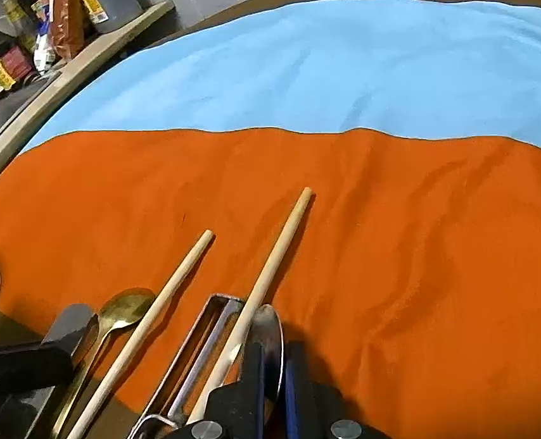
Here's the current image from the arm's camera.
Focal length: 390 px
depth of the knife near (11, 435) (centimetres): 12.5
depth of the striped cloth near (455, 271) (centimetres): 12.6
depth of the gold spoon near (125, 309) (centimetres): 15.9
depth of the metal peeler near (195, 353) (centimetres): 13.4
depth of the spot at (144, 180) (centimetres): 21.8
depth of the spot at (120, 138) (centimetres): 26.0
